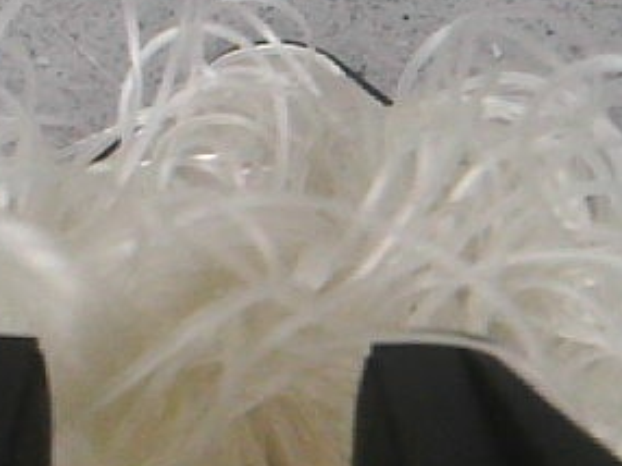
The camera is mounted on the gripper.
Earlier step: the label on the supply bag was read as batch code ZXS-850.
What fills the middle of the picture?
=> A tangled mass of pale, shiny strands
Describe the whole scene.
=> A big tangle of whitish, glossy strands fills most of the view, with a yellower patch low down. Behind it is a grey speckled surface, and a thin black curved edge shows through near the top. Dark gripper fingers come in at the bottom left and bottom right.
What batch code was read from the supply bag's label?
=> The batch code was ZXS-850.
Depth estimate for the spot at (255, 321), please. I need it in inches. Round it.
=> It's roughly 6 inches from the lens.
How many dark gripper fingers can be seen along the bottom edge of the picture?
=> Two dark gripper fingers can be seen.
